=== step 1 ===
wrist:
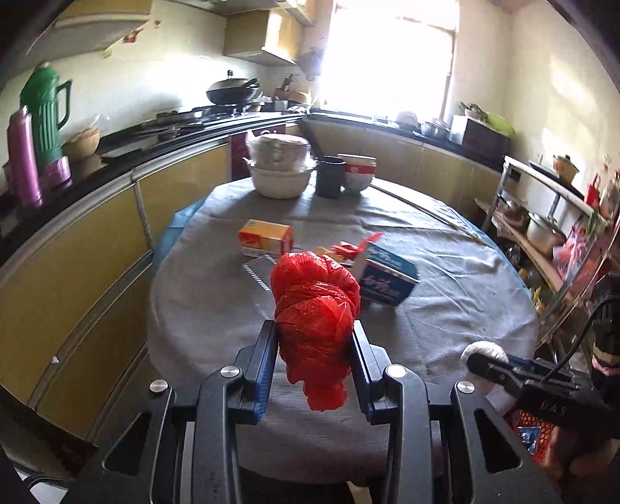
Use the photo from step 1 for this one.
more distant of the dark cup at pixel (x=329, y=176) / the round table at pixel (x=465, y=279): dark cup
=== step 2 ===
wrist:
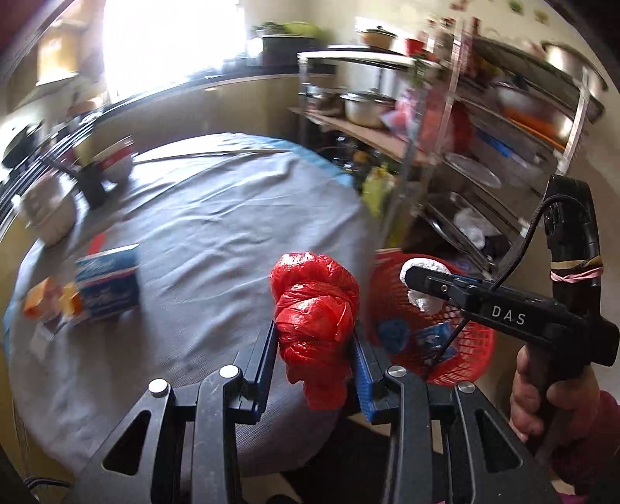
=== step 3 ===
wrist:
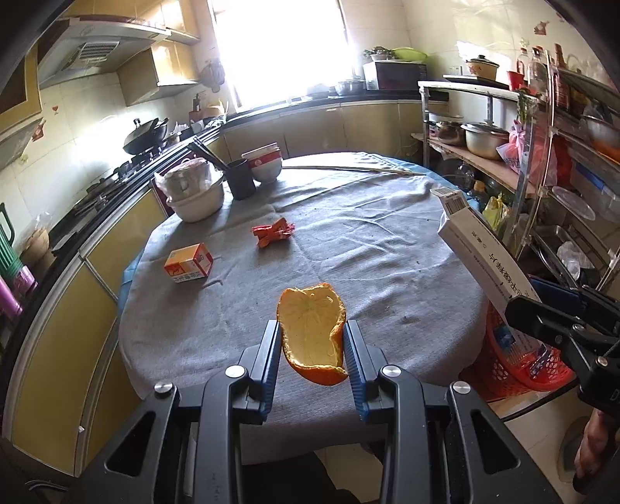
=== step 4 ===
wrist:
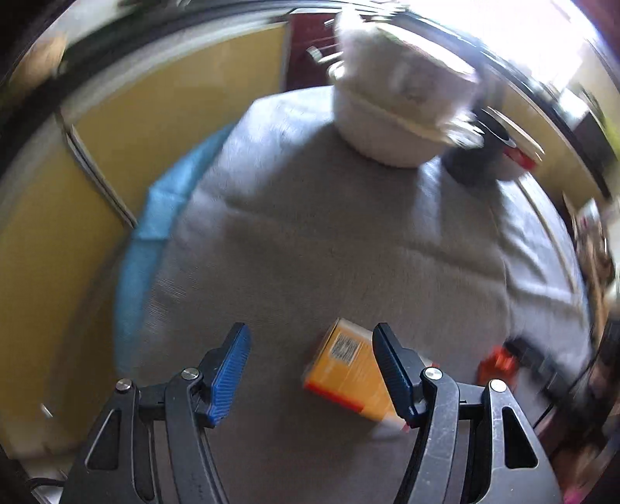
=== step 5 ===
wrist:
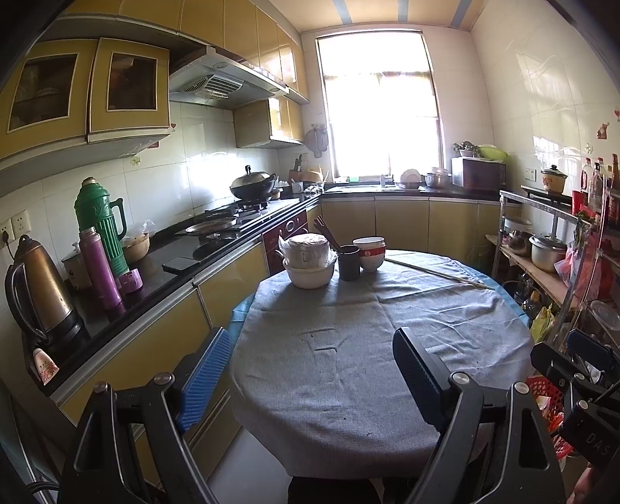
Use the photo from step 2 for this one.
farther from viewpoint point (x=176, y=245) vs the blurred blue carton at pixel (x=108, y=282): point (x=176, y=245)
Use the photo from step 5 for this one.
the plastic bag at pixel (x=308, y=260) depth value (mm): 745
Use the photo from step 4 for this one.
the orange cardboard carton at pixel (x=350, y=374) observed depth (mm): 127
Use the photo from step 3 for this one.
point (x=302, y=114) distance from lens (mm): 1396
